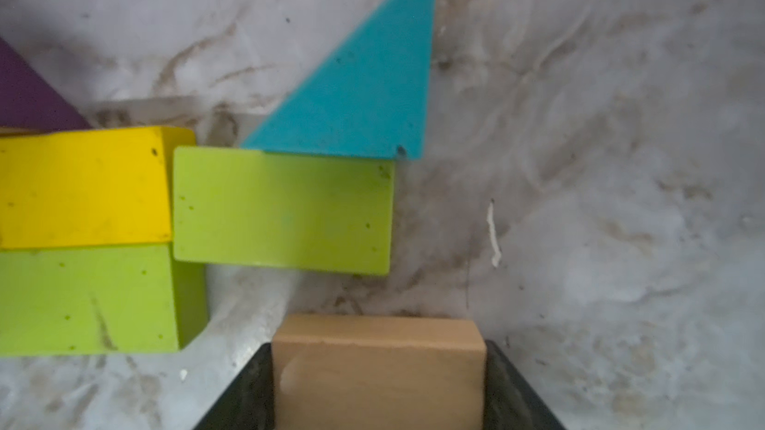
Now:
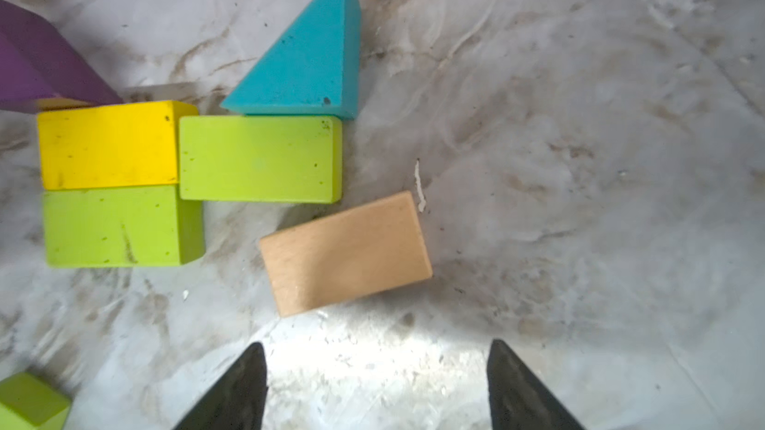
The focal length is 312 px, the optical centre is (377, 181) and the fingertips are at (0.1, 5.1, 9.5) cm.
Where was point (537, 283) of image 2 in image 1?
[637, 352]
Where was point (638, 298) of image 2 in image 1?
[756, 367]
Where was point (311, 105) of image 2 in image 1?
[377, 155]
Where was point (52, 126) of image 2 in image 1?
out of view
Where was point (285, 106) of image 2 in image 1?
[337, 153]
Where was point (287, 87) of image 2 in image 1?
[342, 126]
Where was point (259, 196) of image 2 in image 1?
[287, 262]
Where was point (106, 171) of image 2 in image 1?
[65, 225]
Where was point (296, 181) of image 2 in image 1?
[340, 245]
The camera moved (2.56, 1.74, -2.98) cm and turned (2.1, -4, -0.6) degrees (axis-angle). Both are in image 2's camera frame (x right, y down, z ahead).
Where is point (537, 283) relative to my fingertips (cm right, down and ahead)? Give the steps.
Match in image 1: (637, 352)
Lens distortion: small
Corrected for the turn = (637, 352) rotated by (-2.1, 4, 0.6) degrees = (681, 382)
Parallax in x = 681 − 537 = 144 px
Pixels from centre = 681 − 377 = 304 px
Depth = (focal length × move right − pixels from centre × move ahead) / parallax = (312 × 2.56 − 304 × (-2.98)) / 144 = (798.72 − (-905.92)) / 144 = 1704.64 / 144 = 11.8 cm
Right of the camera ≈ 6.1 cm
Down from the camera ≈ 3.6 cm
From the fingertips = (right, down, depth) − fingertips = (6.1, 3.6, 11.8) − (0.1, 5.1, 9.5) = (6.0, -1.5, 2.3) cm
Between the fingers? no
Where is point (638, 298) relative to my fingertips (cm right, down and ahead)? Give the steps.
Match in image 1: (756, 367)
Lens distortion: small
Corrected for the turn = (756, 367) rotated by (-2.1, 4, 0.6) degrees = (824, 407)
Parallax in x = 824 − 638 = 186 px
Pixels from centre = 824 − 377 = 447 px
Depth = (focal length × move right − pixels from centre × move ahead) / parallax = (312 × 2.56 − 447 × (-2.98)) / 186 = (798.72 − (-1332.06)) / 186 = 2130.78 / 186 = 11.5 cm
Right of the camera ≈ 9.6 cm
Down from the camera ≈ 4.0 cm
From the fingertips = (right, down, depth) − fingertips = (9.6, 4.0, 11.5) − (0.1, 5.1, 9.5) = (9.5, -1.1, 2.0) cm
Between the fingers? no
